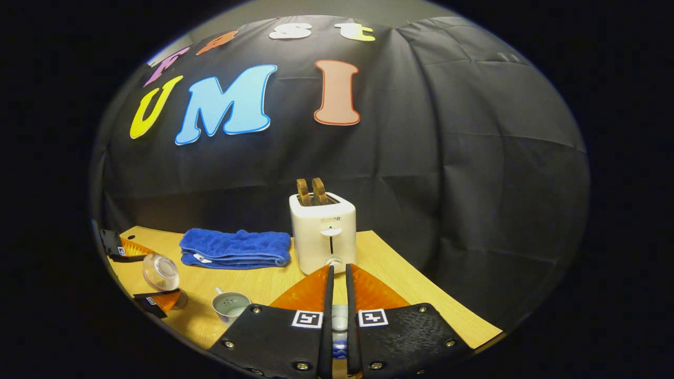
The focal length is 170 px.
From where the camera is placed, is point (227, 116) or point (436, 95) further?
point (436, 95)

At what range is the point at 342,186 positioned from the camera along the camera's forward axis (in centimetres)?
53.7

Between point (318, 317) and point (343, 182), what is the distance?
490 millimetres

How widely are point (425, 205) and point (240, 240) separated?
1.868 ft

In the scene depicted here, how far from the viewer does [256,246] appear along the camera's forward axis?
376mm

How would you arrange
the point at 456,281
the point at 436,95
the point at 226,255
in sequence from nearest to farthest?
the point at 226,255 → the point at 456,281 → the point at 436,95

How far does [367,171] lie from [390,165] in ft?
0.279

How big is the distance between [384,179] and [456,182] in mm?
242

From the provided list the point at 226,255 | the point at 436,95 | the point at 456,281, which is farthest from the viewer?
the point at 436,95

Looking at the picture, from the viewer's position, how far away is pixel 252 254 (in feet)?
1.081

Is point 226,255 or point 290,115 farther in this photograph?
point 290,115

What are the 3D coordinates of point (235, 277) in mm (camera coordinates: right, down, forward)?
(-220, 205, 271)

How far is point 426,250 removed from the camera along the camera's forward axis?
481 mm

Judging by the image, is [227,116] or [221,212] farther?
[221,212]

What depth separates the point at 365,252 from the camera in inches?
16.02

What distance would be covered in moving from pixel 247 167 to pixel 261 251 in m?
0.267

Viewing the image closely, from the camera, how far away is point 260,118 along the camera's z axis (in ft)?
1.343

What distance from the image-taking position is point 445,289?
14.57 inches

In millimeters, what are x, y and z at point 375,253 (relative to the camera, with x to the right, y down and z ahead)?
(99, 174, 400)

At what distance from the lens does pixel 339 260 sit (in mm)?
305

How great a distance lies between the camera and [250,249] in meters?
0.357

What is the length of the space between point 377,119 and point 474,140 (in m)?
0.337

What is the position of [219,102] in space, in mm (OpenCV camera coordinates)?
(-373, -327, 357)
